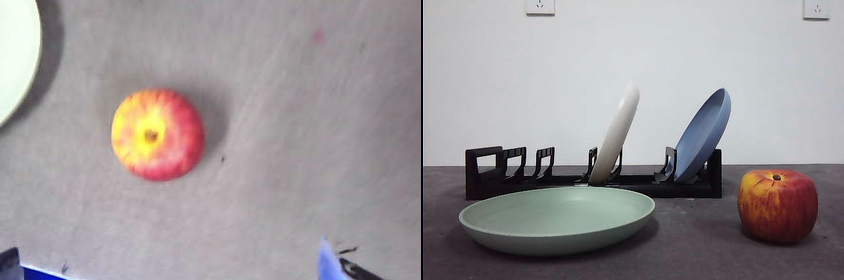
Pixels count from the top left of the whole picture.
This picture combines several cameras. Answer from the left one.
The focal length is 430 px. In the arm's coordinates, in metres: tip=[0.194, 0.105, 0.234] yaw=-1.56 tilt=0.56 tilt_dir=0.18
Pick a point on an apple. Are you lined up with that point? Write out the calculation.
Apple: at (157, 134)
Spot straight below the gripper: (199, 258)
Error right in the picture ≈ -0.028 m
Error up in the picture ≈ 0.088 m
Picture right, in the arm's axes = (cos(yaw), sin(yaw)) = (cos(-1.56), sin(-1.56)) = (0.011, -1.000)
Picture up, in the arm's axes = (-sin(yaw), cos(yaw)) = (1.000, 0.011)
Move = error right * picture right + error up * picture up = -0.028 * (0.011, -1.000) + 0.088 * (1.000, 0.011) = (0.088, 0.029) m
Goal = tip + move = (0.194, 0.105) + (0.088, 0.029) = (0.282, 0.134) m
Distance to move = sqrt(0.088^2 + 0.029^2) = 0.093 m
Lined up (within 0.02 m)? 0.093 >= 0.02, so no
